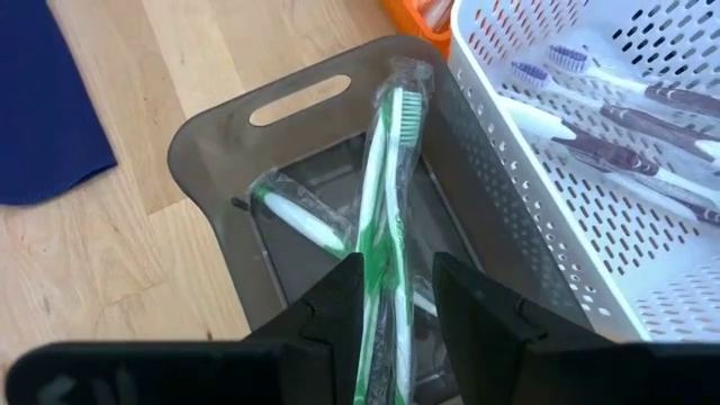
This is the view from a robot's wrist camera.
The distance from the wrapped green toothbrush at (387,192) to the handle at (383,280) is 5 centimetres.
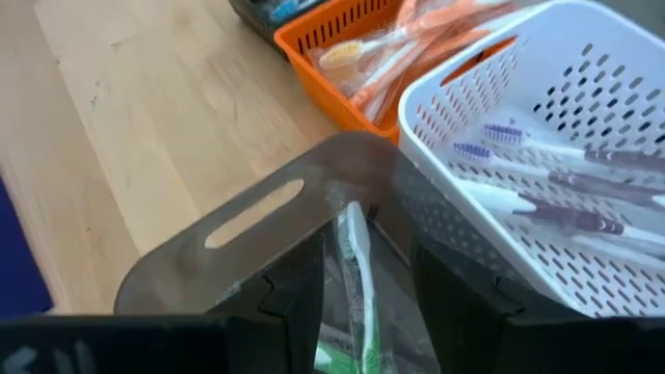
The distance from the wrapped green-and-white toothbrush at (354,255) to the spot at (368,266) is 1 centimetre.
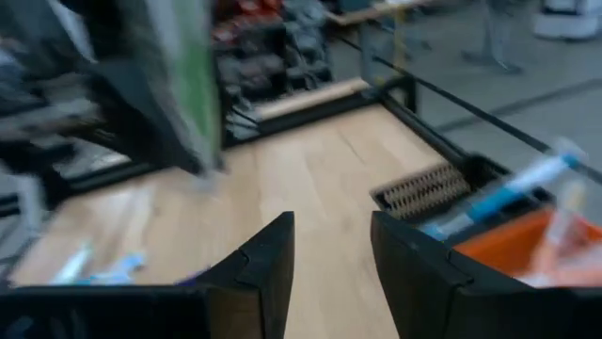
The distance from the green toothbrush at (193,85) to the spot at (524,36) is 400 centimetres.
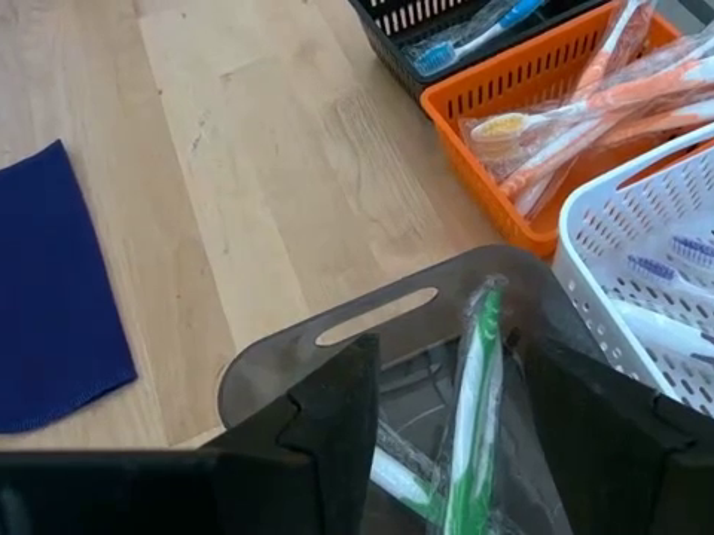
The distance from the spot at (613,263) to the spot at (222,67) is 32 centimetres.
